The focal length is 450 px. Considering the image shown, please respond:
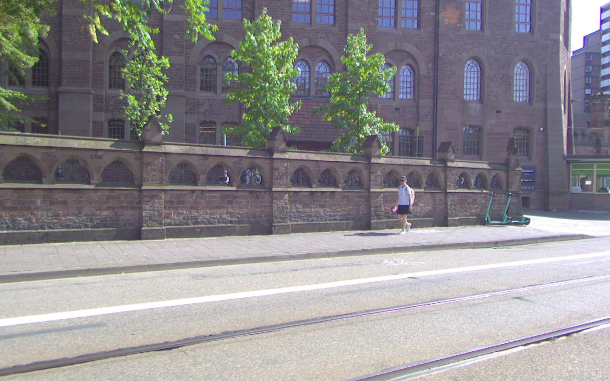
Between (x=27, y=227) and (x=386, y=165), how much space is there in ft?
33.9

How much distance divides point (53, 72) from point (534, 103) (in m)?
27.0

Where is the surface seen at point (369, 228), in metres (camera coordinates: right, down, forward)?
(1.89, 1.07, 13.62)

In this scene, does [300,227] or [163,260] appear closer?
[163,260]

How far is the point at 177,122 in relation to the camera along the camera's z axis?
23.5 metres

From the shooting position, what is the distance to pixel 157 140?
1034 centimetres

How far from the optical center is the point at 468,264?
872 centimetres

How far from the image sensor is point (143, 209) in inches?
400

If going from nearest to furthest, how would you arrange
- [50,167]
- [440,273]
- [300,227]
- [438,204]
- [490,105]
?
[440,273] → [50,167] → [300,227] → [438,204] → [490,105]

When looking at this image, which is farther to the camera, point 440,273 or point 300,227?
point 300,227

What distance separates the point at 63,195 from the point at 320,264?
5703 mm

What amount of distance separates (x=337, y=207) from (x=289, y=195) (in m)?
1.76

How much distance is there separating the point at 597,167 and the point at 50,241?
28484 millimetres

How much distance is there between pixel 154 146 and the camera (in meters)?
10.2

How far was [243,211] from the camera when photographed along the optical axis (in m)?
11.7

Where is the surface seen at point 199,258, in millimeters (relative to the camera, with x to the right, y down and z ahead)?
(-2004, 1248, 8339)

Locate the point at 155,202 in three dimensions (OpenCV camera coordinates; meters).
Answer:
(-3.54, 0.27, 10.32)

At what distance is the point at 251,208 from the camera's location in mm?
11908

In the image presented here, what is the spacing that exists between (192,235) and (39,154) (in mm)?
3747

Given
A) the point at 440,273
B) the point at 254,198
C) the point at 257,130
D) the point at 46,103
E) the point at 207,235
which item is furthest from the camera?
the point at 46,103

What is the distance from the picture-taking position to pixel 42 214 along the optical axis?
29.8ft

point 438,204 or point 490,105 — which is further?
point 490,105

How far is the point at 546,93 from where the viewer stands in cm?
2733
